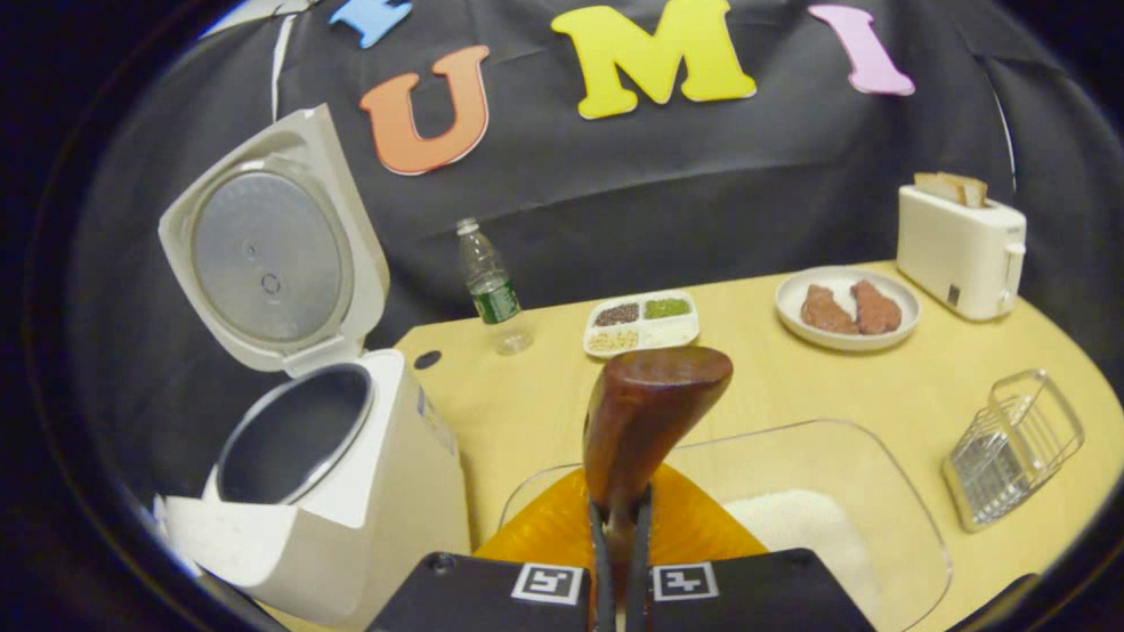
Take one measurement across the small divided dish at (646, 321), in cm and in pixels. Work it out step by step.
Real span ≈ 16.4 cm
Opposite edges: (585, 332), (697, 313)
Span in the image = √((697 - 585)² + (332 - 313)²) = 114 px
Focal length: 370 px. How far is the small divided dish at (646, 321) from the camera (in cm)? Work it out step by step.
Depth = focal length · real span / span in the image = 370 · 16.4 / 114 = 53.2 cm
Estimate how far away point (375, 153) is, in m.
0.585
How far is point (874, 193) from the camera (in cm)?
57.3
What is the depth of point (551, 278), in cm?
74.1
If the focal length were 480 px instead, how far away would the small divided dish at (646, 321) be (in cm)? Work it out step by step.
Depth = focal length · real span / span in the image = 480 · 16.4 / 114 = 69.1 cm
